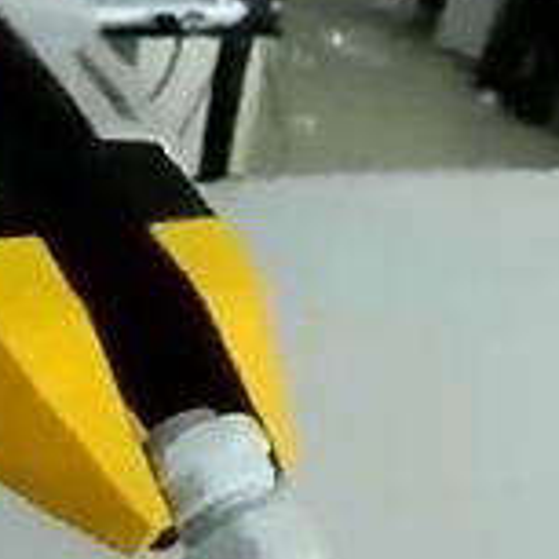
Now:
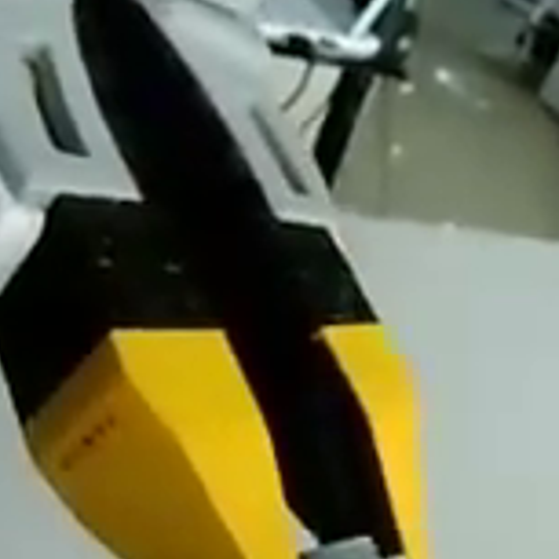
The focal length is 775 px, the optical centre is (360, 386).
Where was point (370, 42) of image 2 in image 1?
[237, 6]
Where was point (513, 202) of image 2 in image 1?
[421, 145]
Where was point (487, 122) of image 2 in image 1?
[387, 75]
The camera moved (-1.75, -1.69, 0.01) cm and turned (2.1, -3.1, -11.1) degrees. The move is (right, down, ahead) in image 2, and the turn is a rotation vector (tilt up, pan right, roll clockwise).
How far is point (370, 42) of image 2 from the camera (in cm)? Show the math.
Same point in image 1: (237, 6)
Lens distortion: too large to triangulate
Estimated depth ≈ 54.4 cm
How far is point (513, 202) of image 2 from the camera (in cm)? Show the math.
Same point in image 1: (421, 145)
Lens distortion: too large to triangulate
Estimated depth ≈ 286.7 cm
